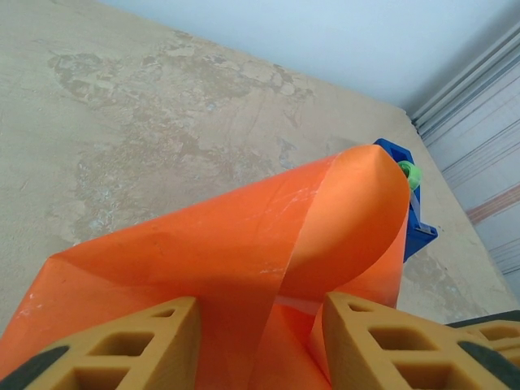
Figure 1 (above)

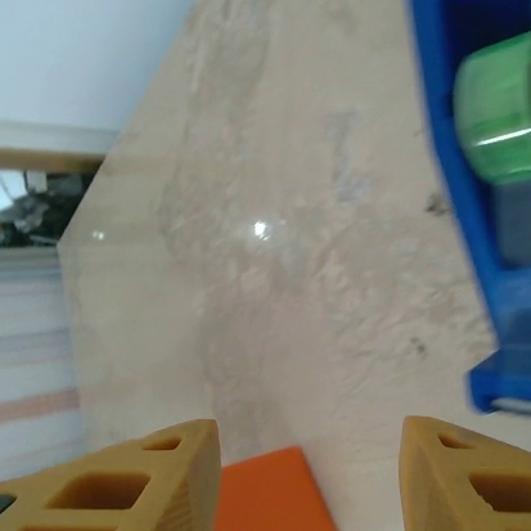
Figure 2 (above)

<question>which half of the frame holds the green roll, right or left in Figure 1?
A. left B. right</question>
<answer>B</answer>
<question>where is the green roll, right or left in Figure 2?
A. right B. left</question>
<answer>A</answer>
